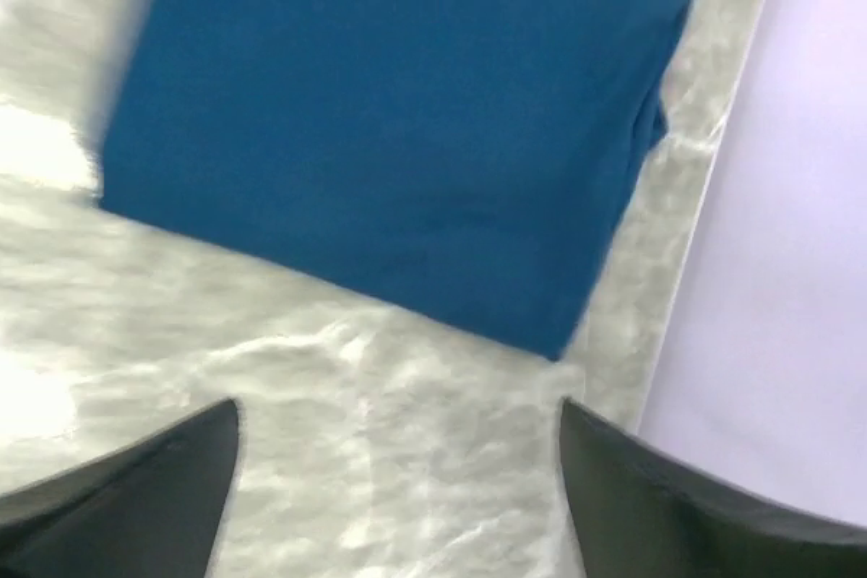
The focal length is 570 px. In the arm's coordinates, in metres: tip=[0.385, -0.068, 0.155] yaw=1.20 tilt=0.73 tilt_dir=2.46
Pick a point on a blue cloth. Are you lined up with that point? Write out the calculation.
Blue cloth: pixel (435, 158)
Going straight down, the gripper lands at: (332, 329)
Error right in the picture ≈ 0.048 m
Error up in the picture ≈ 0.083 m
Picture right, in the arm's axes = (cos(yaw), sin(yaw)) = (cos(1.20), sin(1.20)) = (0.362, 0.932)
Picture up, in the arm's axes = (-sin(yaw), cos(yaw)) = (-0.932, 0.362)
Move = error right · picture right + error up · picture up = 0.048 · (0.362, 0.932) + 0.083 · (-0.932, 0.362) = (-0.060, 0.075) m
Goal = tip + move = (0.385, -0.068) + (-0.060, 0.075) = (0.325, 0.007) m
Length of the move = √((-0.060)² + 0.075²) = 0.096 m
Lined up (within 0.02 m)? 0.096 ≥ 0.02, so no
